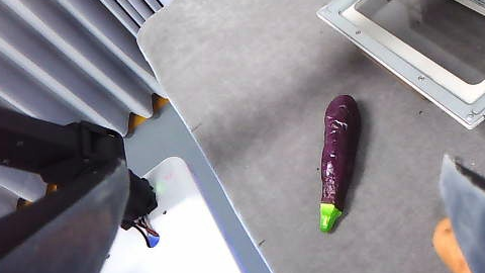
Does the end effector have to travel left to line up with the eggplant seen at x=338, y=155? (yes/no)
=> no
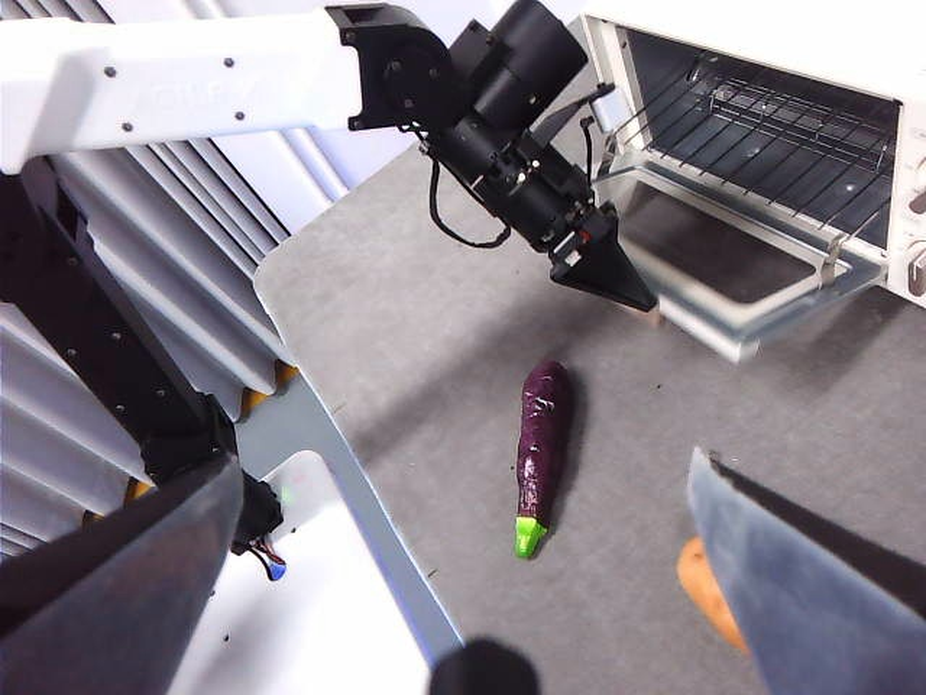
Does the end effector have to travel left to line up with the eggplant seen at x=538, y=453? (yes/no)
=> no
